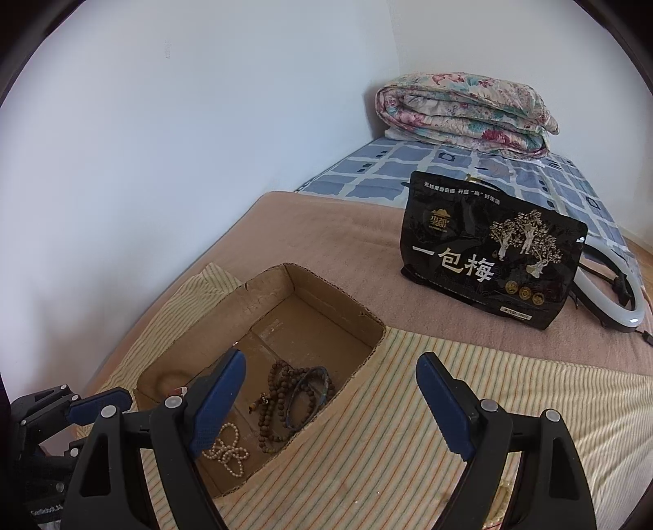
- the black snack bag seen at (489, 248) camera distance (mm): 253
- the spot at pixel (365, 207) behind the open cardboard box seen at (338, 301) (depth) (mm): 214
- more distant: the spot at pixel (475, 105) or the brown blanket seen at (326, 236): spot at pixel (475, 105)
- shallower of the spot at pixel (228, 173) and the spot at pixel (481, 166): spot at pixel (228, 173)
- the spot at pixel (455, 113) depth (from camera) (mm): 699
- dist the spot at pixel (481, 166) to the open cardboard box seen at (338, 301) (mm): 728
